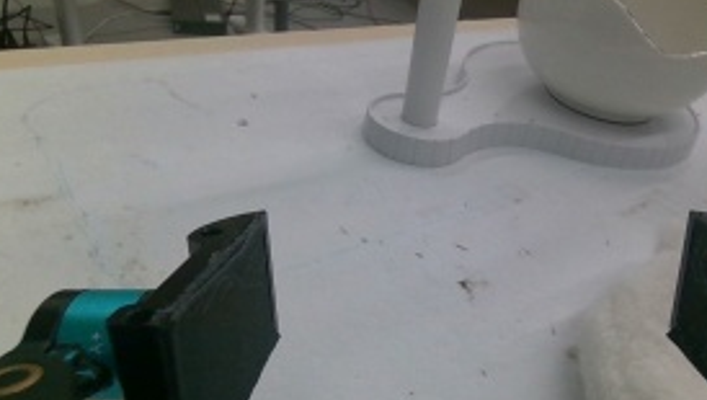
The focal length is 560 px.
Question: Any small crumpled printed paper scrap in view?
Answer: No

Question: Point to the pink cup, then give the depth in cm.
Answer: Pink cup not visible

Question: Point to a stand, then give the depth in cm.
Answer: [434, 34], 28.2 cm

